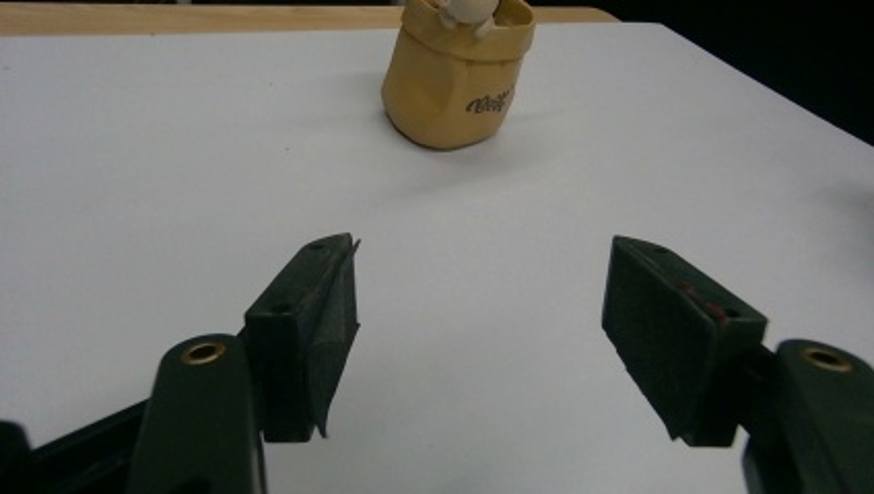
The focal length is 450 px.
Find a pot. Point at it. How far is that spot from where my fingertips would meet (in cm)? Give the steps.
Where the fingertips would meet: pixel (475, 277), depth ≈ 11.4 cm
Pot: pixel (458, 79), depth ≈ 24.9 cm
Ahead = object depth - fingertip depth = 24.9 - 11.4 = 13.5 cm
Right of the fingertips ≈ 0.2 cm
Down from the fingertips ≈ -10.1 cm
Distance = sqrt(ahead^2 + right^2 + down^2) = sqrt(13.5^2 + 0.2^2 + (-10.1)^2) = 16.9 cm
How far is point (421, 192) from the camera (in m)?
0.253
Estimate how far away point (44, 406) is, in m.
0.136
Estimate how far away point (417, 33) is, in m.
0.245
